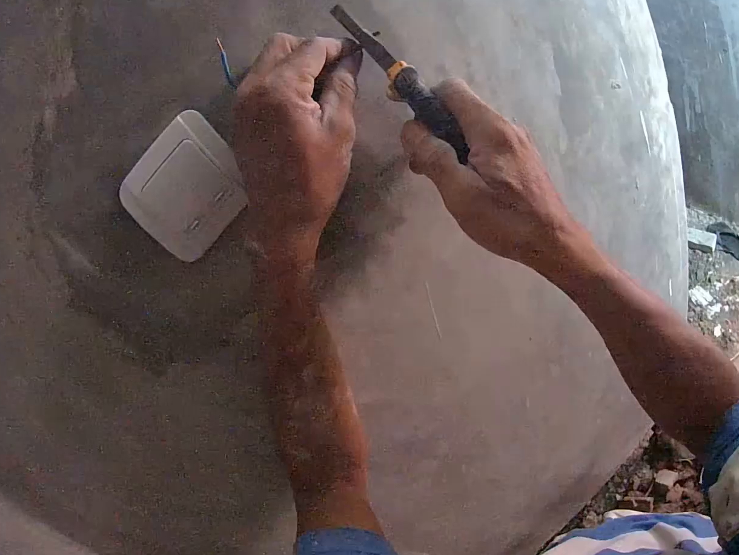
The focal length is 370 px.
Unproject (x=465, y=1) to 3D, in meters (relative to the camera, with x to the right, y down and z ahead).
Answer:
(0.068, -0.232, 0.243)

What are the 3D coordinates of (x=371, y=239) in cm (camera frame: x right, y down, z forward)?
(0.1, -3.0, 29.7)

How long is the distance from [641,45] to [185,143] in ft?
1.746

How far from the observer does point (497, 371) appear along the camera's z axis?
43.5 cm

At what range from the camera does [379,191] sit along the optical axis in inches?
11.29

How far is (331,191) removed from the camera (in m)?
0.206

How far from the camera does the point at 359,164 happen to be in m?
0.271

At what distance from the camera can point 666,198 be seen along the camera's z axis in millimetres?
465

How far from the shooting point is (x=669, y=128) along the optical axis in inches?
16.07

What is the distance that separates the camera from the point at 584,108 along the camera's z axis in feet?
1.084

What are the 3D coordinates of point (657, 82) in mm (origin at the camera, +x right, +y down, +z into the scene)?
(394, -286, 358)

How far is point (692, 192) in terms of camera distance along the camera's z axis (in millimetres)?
1382

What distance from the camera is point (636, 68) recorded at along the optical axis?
0.335 metres
